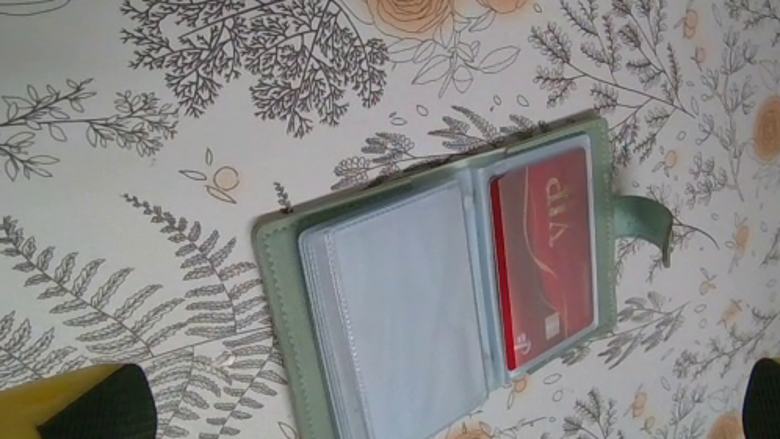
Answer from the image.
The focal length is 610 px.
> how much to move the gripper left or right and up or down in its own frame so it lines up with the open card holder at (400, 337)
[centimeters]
1.5 left and 8.0 down
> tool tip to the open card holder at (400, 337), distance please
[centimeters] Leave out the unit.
13.0
